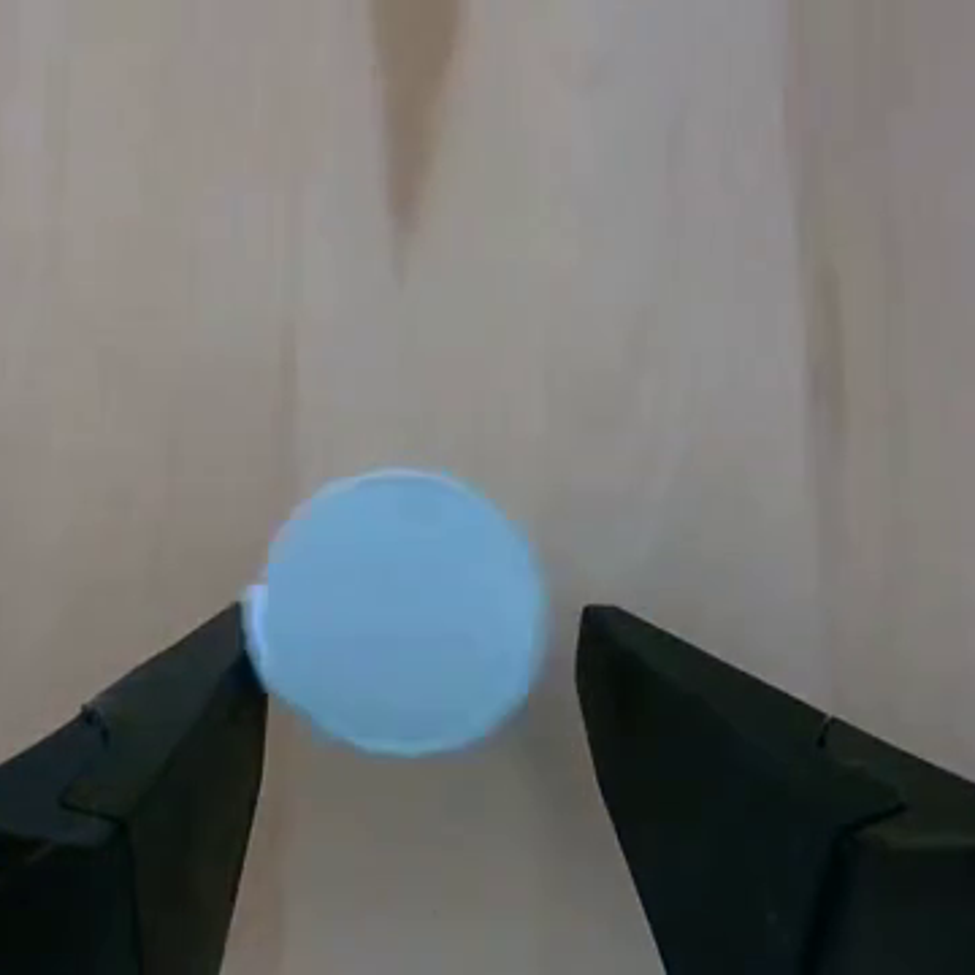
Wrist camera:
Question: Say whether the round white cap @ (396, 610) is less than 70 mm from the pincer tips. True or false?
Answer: True

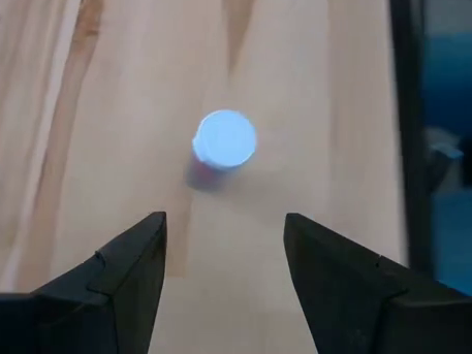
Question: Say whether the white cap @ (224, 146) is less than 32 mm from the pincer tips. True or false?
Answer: False

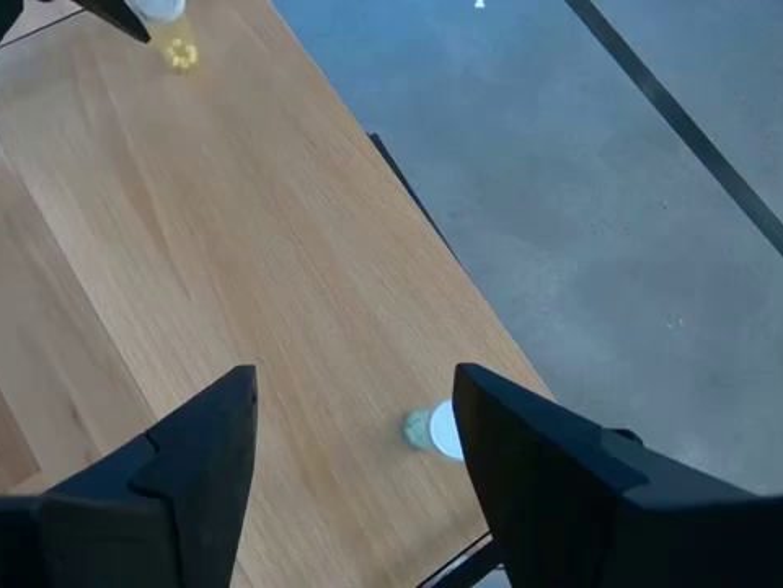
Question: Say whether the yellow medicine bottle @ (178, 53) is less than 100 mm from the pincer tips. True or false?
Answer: False

